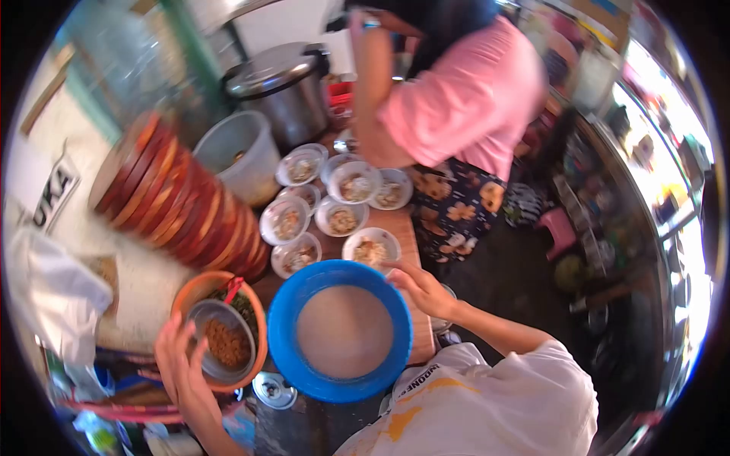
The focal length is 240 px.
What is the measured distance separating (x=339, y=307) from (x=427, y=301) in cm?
37.5

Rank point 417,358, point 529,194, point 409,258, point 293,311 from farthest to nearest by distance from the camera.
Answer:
point 529,194 → point 409,258 → point 293,311 → point 417,358

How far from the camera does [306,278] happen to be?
1.947ft

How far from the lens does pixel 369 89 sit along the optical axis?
31.6cm

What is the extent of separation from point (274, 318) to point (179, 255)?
0.286 meters

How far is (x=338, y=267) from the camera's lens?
0.573 metres

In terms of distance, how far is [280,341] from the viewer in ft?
1.719

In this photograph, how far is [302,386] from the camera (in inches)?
17.57

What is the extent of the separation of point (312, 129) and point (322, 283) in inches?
24.49

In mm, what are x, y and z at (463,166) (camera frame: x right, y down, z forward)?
(230, -127, 491)

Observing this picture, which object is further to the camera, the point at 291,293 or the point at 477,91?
the point at 291,293

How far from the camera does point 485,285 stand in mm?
1419

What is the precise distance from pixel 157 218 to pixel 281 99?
63.3 cm

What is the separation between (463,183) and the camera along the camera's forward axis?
0.540 metres

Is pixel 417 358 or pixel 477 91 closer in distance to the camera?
pixel 477 91

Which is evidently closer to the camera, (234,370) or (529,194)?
(234,370)

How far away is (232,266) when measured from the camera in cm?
57.7

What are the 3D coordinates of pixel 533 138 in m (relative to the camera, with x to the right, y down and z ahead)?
(1.207, -0.591, 1.250)

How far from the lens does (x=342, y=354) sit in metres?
0.539

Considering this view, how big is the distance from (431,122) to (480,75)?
0.331 feet

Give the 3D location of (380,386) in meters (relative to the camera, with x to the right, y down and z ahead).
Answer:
(0.040, 0.365, 0.427)

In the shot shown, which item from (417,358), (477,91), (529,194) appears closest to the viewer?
(477,91)

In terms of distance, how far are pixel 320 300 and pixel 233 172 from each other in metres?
0.473
